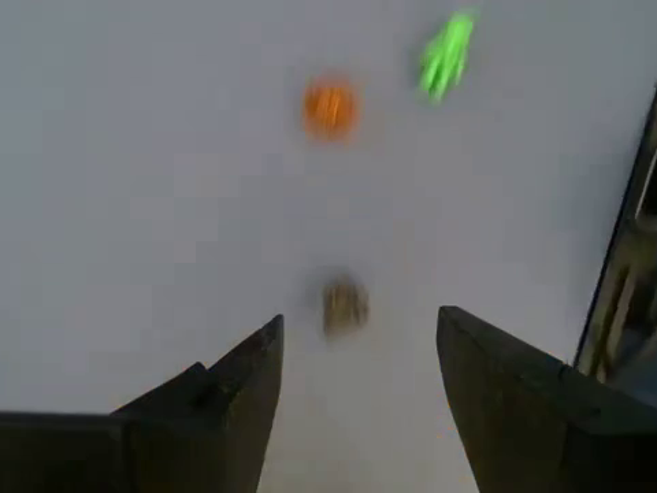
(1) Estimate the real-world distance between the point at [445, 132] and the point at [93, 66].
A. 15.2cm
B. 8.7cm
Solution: A. 15.2cm
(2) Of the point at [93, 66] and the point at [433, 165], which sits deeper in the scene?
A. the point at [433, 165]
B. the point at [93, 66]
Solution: A. the point at [433, 165]
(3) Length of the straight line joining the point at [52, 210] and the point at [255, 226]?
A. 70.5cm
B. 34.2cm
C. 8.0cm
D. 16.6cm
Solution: C. 8.0cm
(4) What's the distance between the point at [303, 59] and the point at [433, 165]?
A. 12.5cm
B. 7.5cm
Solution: B. 7.5cm
